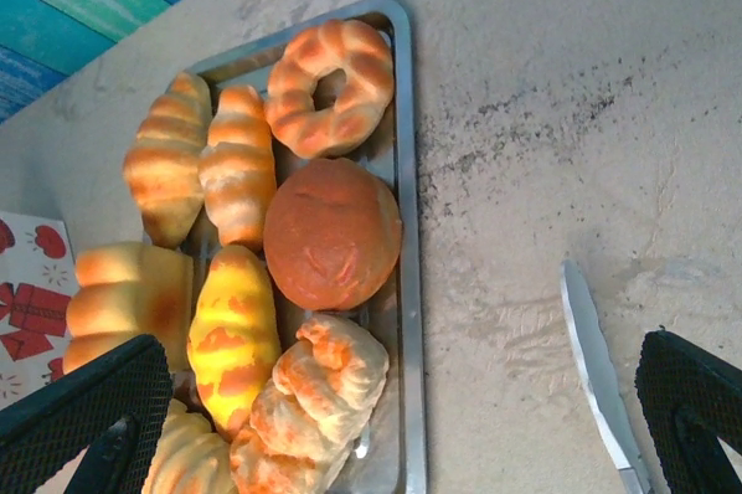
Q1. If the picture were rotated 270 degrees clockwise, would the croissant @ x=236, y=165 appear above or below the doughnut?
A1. Below.

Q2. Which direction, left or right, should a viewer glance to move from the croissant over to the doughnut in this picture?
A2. Right.

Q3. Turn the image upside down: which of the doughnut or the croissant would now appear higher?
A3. The croissant.

